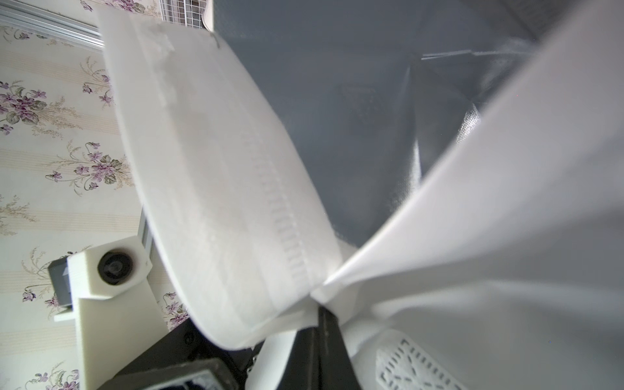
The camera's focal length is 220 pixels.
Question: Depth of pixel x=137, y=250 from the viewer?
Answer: about 6.0 inches

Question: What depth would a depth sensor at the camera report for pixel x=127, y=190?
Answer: about 21.5 inches

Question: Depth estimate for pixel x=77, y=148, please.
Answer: about 20.6 inches

